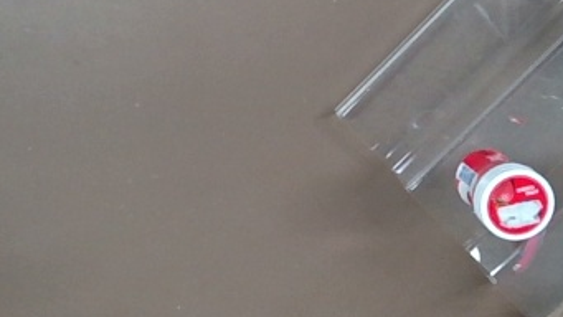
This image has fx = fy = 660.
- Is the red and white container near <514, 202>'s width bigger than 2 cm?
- Yes.
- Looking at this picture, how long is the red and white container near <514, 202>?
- 7.7 cm.
